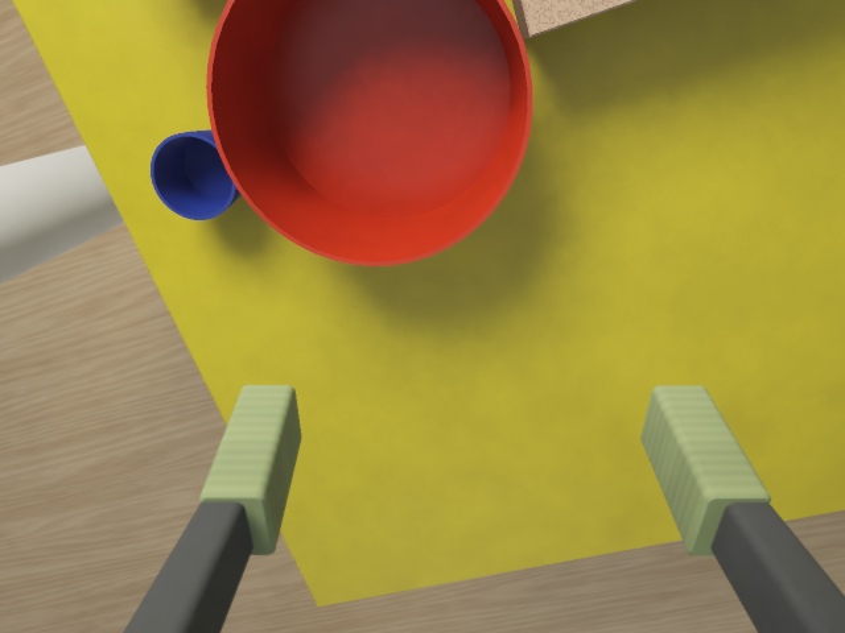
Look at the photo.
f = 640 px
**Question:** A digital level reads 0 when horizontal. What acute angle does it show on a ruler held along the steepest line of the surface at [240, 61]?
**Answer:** 87°

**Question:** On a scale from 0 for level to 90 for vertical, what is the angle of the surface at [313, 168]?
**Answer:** 0°

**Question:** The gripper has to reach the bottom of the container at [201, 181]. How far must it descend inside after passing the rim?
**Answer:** 2.9 cm

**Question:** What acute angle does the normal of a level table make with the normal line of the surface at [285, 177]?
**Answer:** 86°

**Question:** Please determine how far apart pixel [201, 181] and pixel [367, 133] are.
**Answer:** 9.0 cm

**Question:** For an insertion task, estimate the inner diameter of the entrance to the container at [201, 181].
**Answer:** 3.8 cm

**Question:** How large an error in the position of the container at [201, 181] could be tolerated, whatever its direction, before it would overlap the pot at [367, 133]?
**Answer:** 1.0 cm

